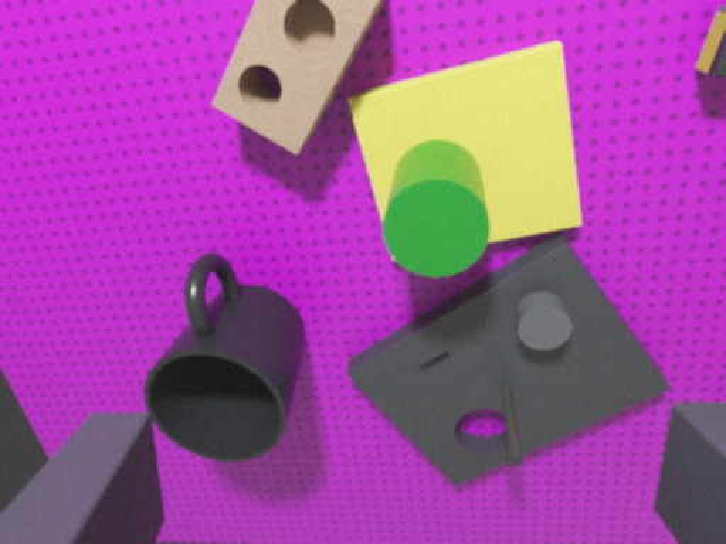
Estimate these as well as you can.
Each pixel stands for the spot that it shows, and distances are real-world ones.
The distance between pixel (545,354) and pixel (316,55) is 19.6 cm.
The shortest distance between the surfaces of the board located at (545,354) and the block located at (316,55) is 11.7 cm.
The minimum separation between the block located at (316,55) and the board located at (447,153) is 0.7 cm.
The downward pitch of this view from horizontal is 60 deg.
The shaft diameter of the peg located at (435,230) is 4.3 cm.
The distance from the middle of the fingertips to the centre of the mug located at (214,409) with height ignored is 16.1 cm.
